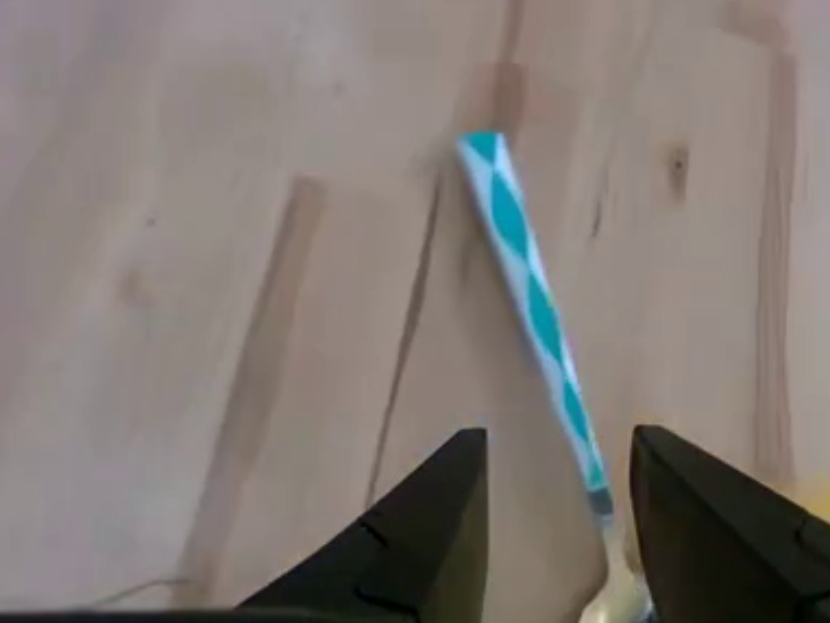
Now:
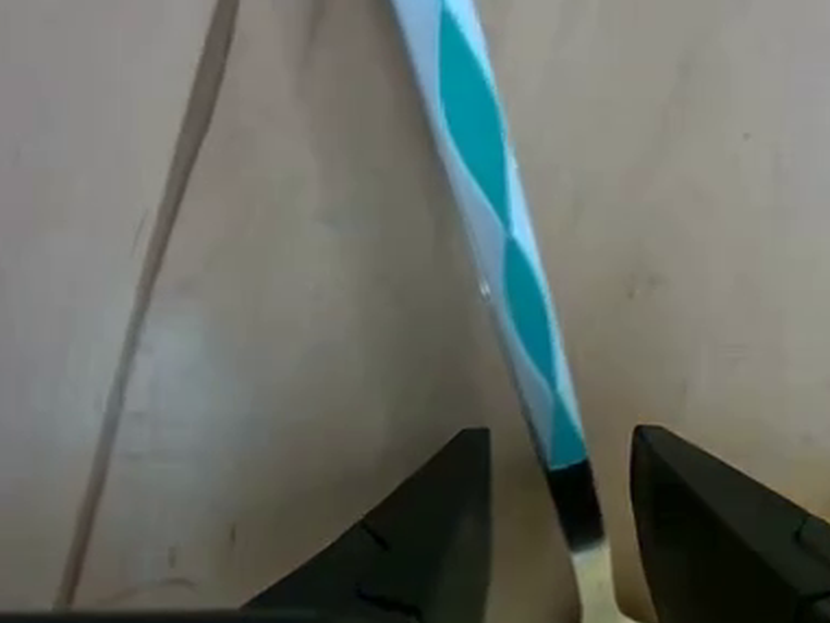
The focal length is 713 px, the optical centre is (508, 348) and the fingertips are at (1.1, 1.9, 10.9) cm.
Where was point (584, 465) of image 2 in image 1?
[605, 482]
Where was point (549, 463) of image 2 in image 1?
[587, 487]
